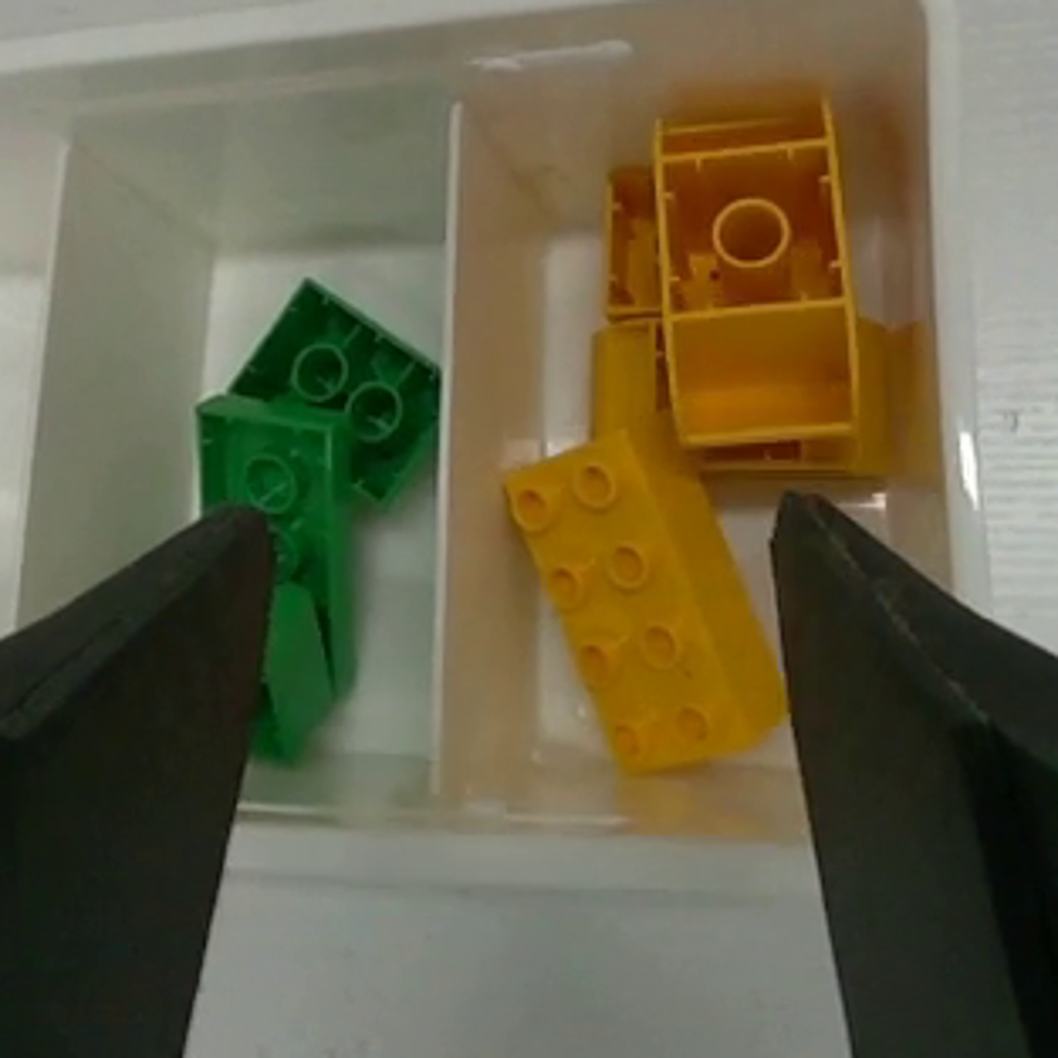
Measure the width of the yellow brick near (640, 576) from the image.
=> The yellow brick near (640, 576): about 1.3 in.
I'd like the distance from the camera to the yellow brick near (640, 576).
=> About 9.7 in.
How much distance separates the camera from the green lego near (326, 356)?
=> That's 11.5 in.
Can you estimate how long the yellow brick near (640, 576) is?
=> It measures roughly 2.4 in.
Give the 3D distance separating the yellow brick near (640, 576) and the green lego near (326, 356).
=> About 3.6 in, straight-line.
